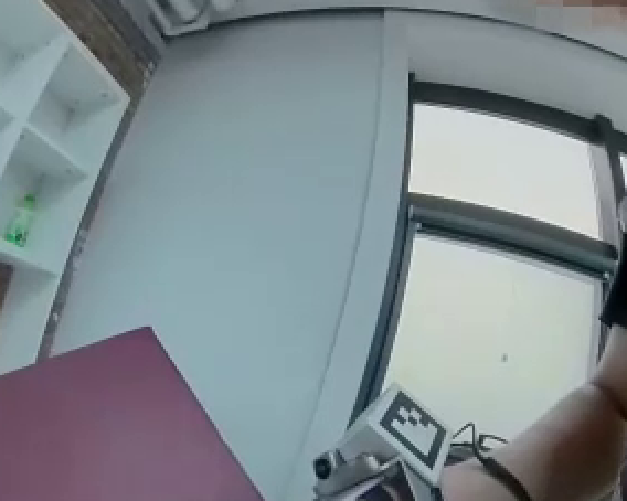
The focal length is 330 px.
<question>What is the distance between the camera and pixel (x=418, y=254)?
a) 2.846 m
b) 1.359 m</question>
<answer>b</answer>
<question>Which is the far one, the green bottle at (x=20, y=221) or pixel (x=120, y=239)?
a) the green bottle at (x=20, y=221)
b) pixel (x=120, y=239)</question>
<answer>b</answer>
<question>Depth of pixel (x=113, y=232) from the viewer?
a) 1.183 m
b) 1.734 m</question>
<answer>a</answer>
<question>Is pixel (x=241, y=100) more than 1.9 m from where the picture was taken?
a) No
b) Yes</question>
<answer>a</answer>
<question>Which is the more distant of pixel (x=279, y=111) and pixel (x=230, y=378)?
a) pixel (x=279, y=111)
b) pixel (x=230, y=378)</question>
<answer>a</answer>
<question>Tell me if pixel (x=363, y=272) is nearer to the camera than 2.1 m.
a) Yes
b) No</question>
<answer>a</answer>
